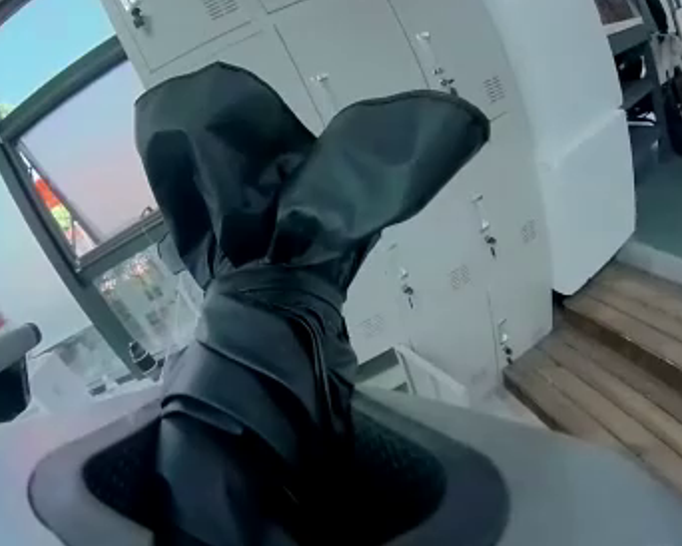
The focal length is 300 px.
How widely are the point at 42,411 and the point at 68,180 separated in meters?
1.204

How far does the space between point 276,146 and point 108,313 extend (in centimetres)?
184.2

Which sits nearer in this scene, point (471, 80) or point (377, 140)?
point (377, 140)

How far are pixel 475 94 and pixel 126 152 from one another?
1592 millimetres

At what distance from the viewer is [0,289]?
3.451 feet

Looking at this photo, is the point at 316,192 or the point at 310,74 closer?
the point at 316,192

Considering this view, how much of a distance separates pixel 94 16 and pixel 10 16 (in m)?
0.596

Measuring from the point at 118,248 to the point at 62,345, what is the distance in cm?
81.9

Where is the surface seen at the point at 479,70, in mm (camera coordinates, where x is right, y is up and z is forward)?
(454, 586, 792)

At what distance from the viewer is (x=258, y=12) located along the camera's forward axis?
55.0cm

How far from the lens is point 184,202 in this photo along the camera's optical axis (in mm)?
100

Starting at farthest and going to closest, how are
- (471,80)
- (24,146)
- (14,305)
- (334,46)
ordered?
(14,305), (24,146), (471,80), (334,46)

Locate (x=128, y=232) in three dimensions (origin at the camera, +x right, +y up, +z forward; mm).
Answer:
(-1081, 189, 1278)

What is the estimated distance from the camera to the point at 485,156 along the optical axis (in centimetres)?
89.7

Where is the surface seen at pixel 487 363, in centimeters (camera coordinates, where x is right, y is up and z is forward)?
(59.4, -36.6, 120.9)

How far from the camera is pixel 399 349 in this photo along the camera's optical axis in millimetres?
1008

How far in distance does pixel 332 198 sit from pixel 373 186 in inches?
0.59

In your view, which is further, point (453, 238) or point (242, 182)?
point (453, 238)

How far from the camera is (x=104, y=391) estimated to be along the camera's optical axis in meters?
1.317

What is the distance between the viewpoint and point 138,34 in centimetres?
46.9

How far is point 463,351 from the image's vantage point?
3.716ft

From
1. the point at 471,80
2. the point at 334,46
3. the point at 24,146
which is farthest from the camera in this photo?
the point at 24,146

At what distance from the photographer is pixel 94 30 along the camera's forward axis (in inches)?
34.88
